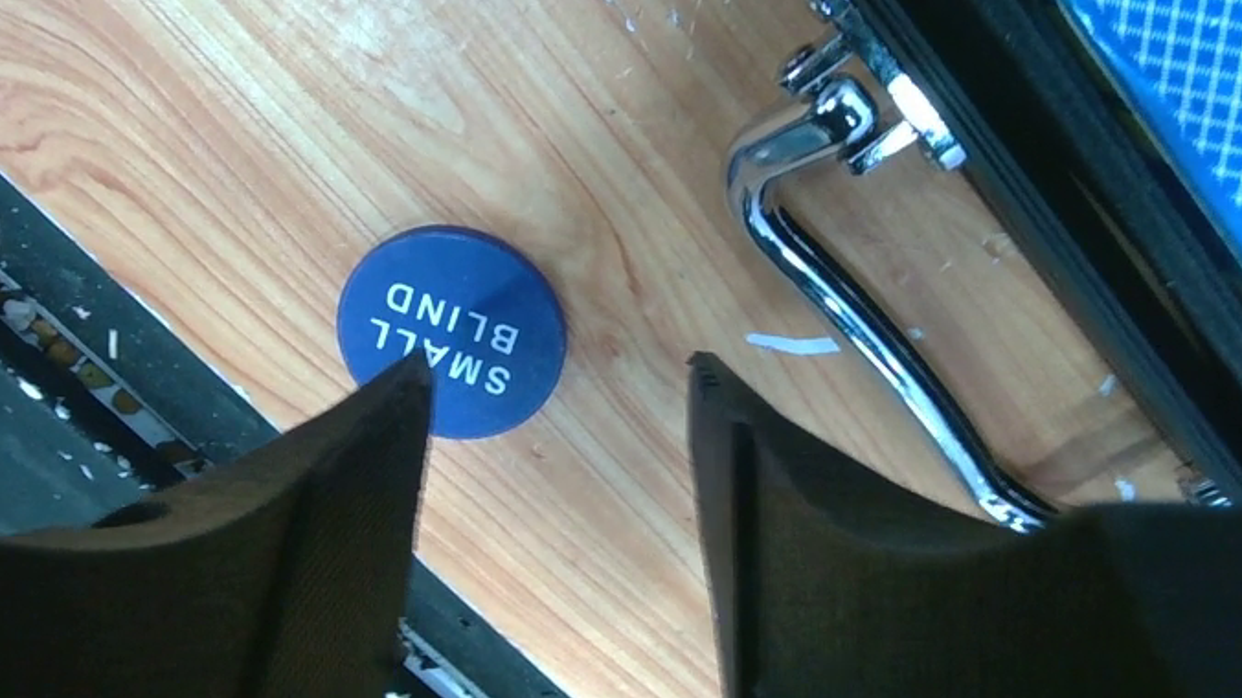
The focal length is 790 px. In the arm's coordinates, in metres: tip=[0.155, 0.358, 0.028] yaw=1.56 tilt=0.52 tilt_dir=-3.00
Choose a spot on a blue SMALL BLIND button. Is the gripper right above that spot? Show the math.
Blue SMALL BLIND button: pixel (449, 294)
Where the gripper would land: (572, 342)
Gap right in the picture ≈ -0.024 m
Gap up in the picture ≈ 0.010 m
Picture right, in the arm's axes = (cos(yaw), sin(yaw)) = (cos(1.56), sin(1.56)) = (0.011, 1.000)
Picture up, in the arm's axes = (-sin(yaw), cos(yaw)) = (-1.000, 0.011)
Move = gap right · picture right + gap up · picture up = -0.024 · (0.011, 1.000) + 0.010 · (-1.000, 0.011) = (-0.010, -0.024) m
Target = tip + move = (0.155, 0.358) + (-0.010, -0.024) = (0.145, 0.334) m
Length of the move = √((-0.010)² + (-0.024)²) = 0.026 m
Lined up (within 0.02 m)? 0.026 ≥ 0.02, so no
